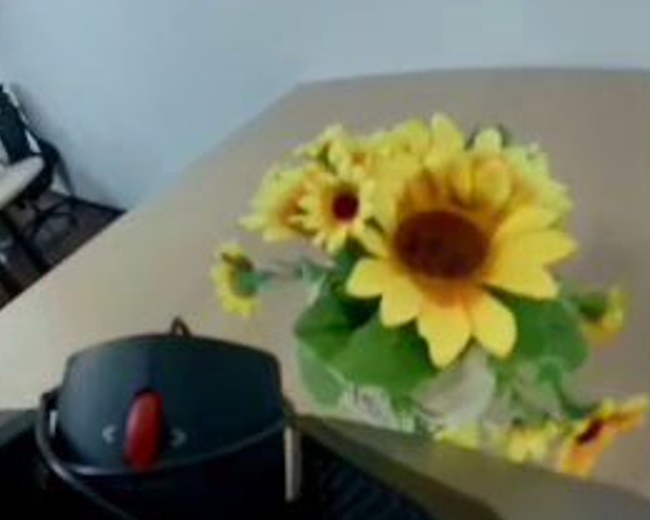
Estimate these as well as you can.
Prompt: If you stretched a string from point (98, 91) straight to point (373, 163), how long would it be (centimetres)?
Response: It comes to 174cm.

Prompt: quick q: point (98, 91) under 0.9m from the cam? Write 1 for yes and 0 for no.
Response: 0

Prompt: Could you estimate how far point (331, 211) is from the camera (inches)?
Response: The camera is 6in from point (331, 211).

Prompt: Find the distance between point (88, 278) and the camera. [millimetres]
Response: Estimated at 452mm.

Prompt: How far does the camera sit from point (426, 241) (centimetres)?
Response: 16cm, roughly.

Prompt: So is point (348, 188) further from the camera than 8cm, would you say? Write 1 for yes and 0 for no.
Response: 1

